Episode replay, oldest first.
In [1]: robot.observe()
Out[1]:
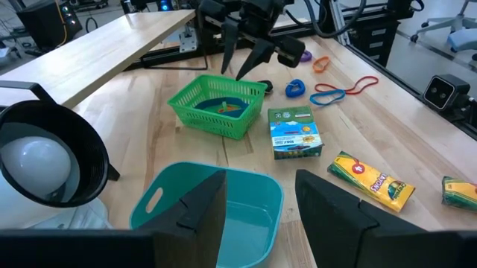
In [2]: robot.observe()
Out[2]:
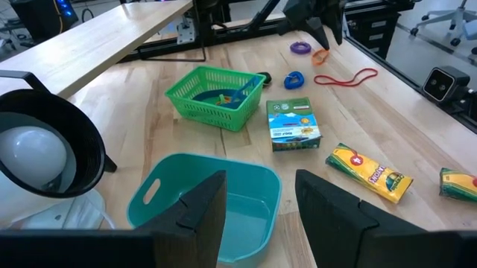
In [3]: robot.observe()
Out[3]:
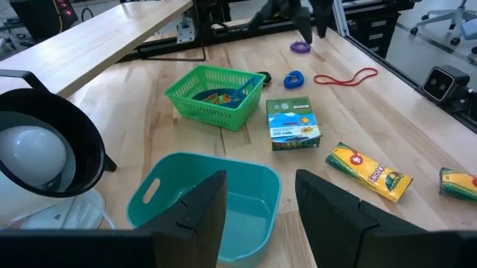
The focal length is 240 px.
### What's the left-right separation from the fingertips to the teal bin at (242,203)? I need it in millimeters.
8 mm to the left.

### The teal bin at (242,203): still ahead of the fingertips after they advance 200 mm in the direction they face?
No.

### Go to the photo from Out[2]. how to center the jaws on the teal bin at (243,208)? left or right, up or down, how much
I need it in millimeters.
7 mm to the left / 131 mm down.

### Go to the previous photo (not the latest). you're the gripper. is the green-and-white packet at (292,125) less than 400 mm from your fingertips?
Yes.

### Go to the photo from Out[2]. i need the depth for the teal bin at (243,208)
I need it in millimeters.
299 mm.

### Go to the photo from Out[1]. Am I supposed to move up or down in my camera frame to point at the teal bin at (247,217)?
Down.

